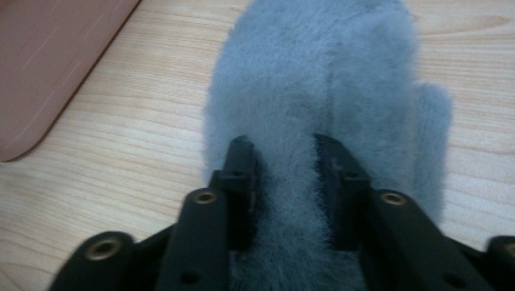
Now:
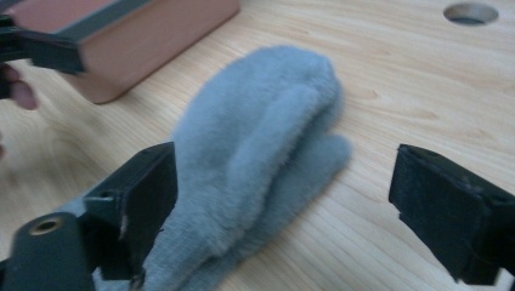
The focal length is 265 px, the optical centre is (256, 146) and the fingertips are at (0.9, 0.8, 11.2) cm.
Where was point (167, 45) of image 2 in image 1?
[86, 36]
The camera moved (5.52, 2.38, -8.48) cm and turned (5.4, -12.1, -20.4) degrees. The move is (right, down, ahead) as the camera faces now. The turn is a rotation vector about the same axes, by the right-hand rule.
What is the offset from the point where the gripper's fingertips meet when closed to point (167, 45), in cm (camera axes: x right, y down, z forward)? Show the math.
Same point in image 1: (86, 36)
Lens distortion: small
With the camera's turn undone = (86, 36) rotated by (-5.4, 12.1, 20.4) degrees = (197, 36)
Parallax in x = 197 - 167 = 30 px
Pixels from centre = 197 - 256 = -59 px
Depth = (focal length · move right - pixels from centre · move ahead) / parallax = (265 · 5.52 - (-59) · (-8.48)) / 30 = (1462.8 - 500.32) / 30 = 962.48 / 30 = 32.1 cm
Right of the camera ≈ -10.9 cm
Down from the camera ≈ -12.3 cm
Offset = (right, down, depth) - fingertips = (-10.9, -12.3, 32.1) - (0.9, 0.8, 11.2) = (-11.8, -13.1, 20.9) cm
Is that point where the fingertips would close? no
